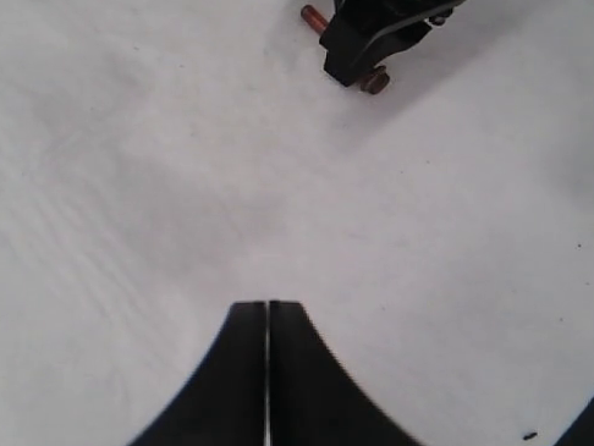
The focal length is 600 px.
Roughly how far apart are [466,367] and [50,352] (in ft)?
0.74

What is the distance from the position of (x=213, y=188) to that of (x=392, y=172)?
110mm

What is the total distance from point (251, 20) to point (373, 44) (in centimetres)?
11.0

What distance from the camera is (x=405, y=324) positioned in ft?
1.15

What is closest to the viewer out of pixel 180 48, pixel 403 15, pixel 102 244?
pixel 403 15

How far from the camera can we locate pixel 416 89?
387 millimetres

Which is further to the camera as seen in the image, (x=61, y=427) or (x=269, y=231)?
(x=269, y=231)

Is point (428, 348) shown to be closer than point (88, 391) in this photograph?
No

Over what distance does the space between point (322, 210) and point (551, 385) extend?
160mm

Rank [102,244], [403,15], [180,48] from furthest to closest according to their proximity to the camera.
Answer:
[180,48] → [102,244] → [403,15]

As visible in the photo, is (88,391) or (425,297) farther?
(425,297)

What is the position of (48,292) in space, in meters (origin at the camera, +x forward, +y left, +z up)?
(0.317, 0.132, -0.037)

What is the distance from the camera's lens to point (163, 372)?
12.57 inches

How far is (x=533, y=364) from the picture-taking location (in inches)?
14.05

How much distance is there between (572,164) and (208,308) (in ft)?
0.80

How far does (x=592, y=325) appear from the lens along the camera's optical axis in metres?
0.37

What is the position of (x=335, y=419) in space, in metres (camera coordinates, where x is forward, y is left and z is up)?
(0.078, -0.005, -0.025)

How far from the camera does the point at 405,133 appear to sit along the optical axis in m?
0.38

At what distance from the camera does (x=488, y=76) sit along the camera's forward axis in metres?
0.40

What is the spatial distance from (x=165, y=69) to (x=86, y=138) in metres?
0.06

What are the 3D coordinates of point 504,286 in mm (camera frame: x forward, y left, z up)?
(365, -120, -37)

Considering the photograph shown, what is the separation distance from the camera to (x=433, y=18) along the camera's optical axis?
11.74 inches

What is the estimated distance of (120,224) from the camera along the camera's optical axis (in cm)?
33.3
